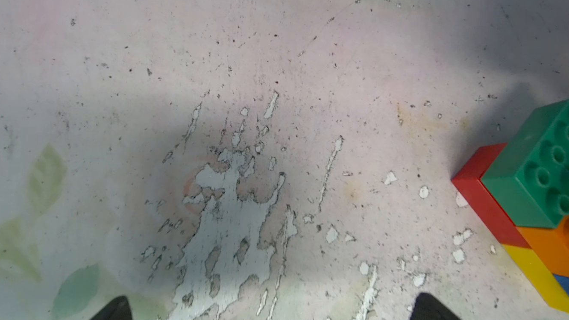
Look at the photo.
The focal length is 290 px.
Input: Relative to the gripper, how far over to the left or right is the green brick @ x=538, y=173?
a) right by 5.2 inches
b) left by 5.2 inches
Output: a
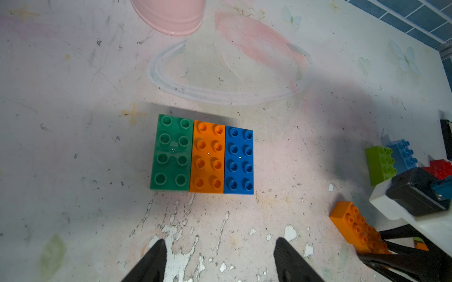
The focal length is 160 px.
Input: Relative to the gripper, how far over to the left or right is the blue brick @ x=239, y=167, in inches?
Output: right by 0.7 inches
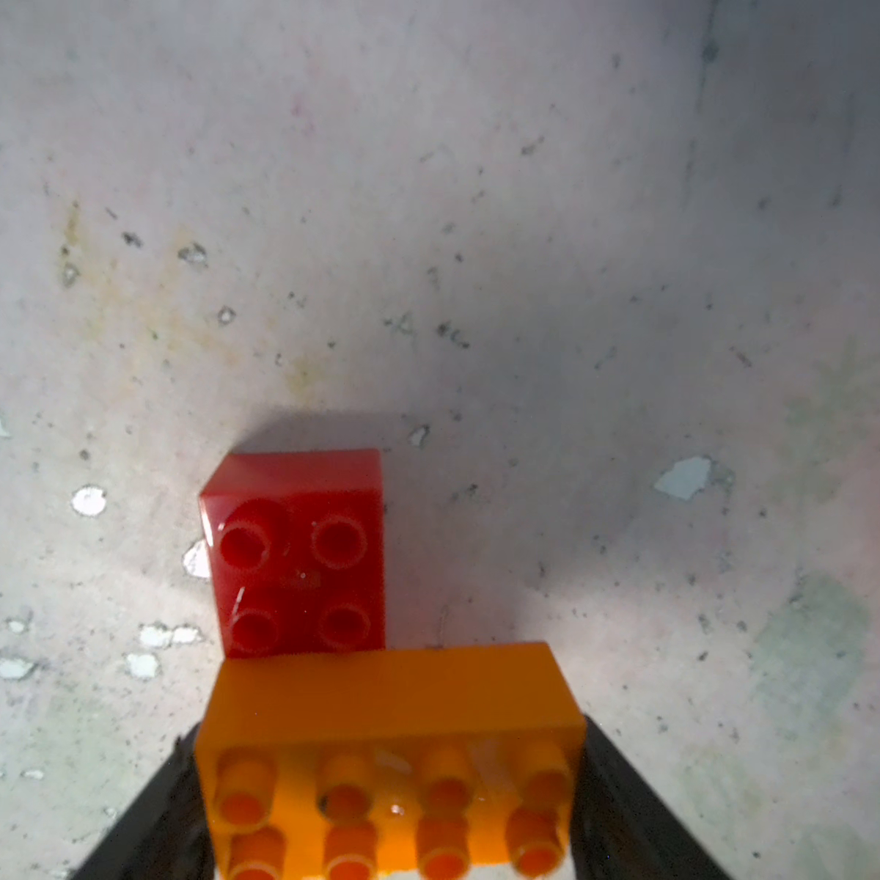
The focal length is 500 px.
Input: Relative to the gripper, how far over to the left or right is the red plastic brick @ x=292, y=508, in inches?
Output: left by 0.6 inches
